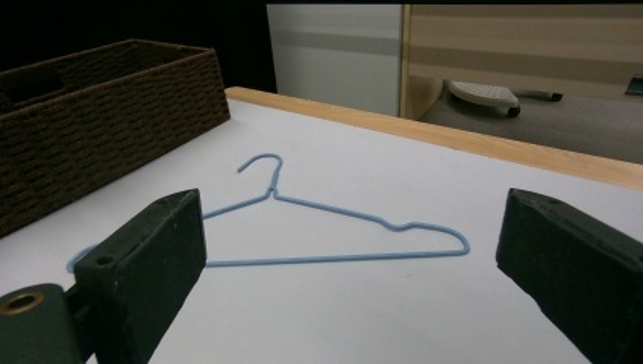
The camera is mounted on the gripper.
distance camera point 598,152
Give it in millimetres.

1389

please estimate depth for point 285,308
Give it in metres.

0.270

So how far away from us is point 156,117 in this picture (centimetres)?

47.8

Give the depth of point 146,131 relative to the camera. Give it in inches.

18.5

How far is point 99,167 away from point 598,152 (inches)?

69.2

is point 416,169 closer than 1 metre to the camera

yes

